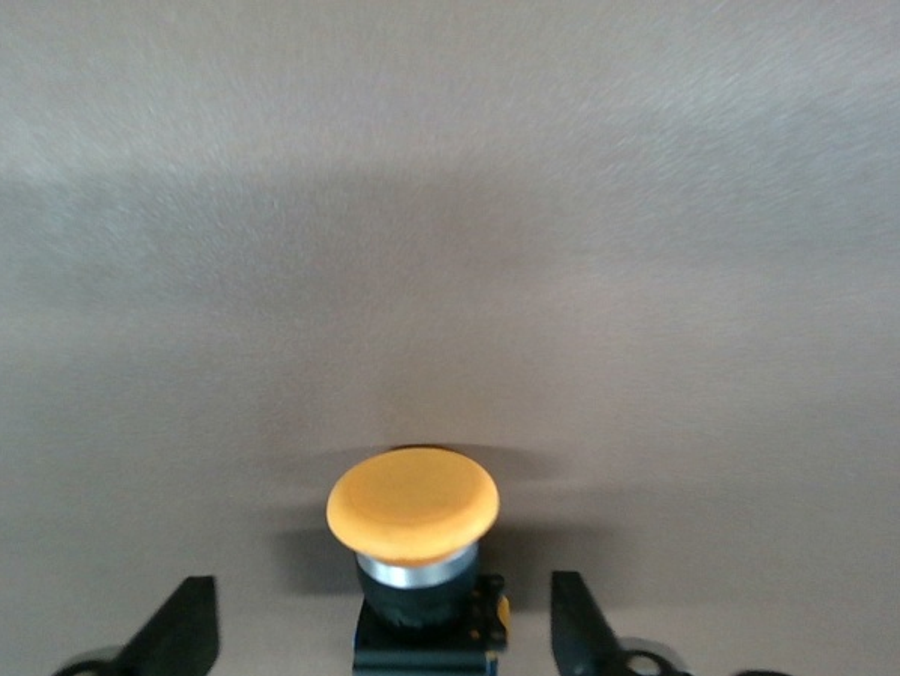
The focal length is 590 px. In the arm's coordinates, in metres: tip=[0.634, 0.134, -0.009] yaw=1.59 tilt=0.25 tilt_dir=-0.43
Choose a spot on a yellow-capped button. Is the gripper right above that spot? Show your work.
Yellow-capped button: at (413, 505)
Spot straight below the gripper: (386, 588)
Gap right in the picture ≈ 0.012 m
Gap up in the picture ≈ 0.042 m
Picture right, in the arm's axes = (cos(yaw), sin(yaw)) = (cos(1.59), sin(1.59)) = (-0.019, 1.000)
Picture up, in the arm's axes = (-sin(yaw), cos(yaw)) = (-1.000, -0.019)
Move = gap right × picture right + gap up × picture up = 0.012 × (-0.019, 1.000) + 0.042 × (-1.000, -0.019) = (-0.042, 0.011) m
New position = tip + move = (0.634, 0.134) + (-0.042, 0.011) = (0.592, 0.145) m
Distance to move = √((-0.042)² + 0.011²) = 0.043 m
Lined up (within 0.02 m)? 0.043 ≥ 0.02, so no
